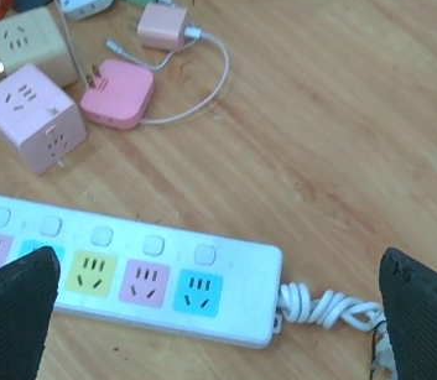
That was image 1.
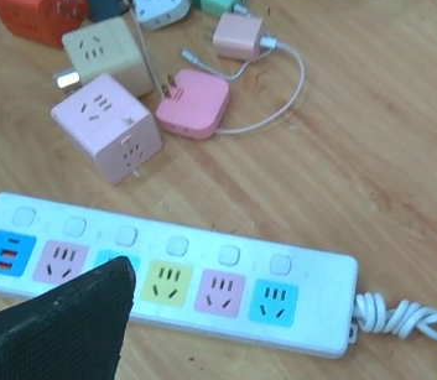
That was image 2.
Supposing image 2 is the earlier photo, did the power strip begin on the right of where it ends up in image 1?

yes

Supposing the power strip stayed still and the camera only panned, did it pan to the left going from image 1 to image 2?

yes

